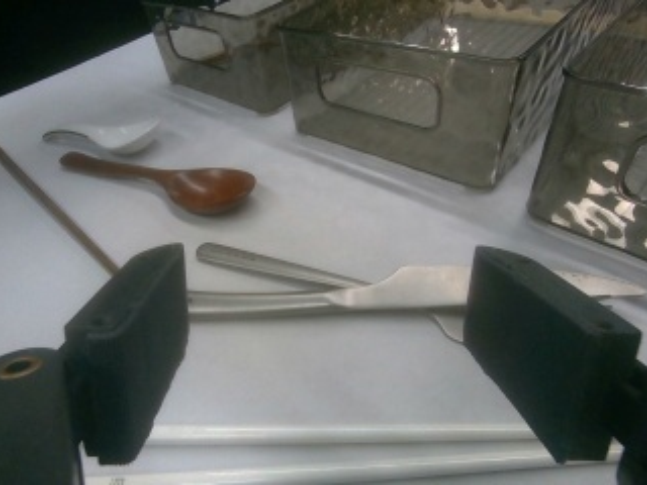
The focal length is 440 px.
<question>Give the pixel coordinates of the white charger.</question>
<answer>no white charger visible</answer>
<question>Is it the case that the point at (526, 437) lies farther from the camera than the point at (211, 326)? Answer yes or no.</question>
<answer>no</answer>
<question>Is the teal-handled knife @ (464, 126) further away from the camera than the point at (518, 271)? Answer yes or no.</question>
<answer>teal-handled knife not found</answer>
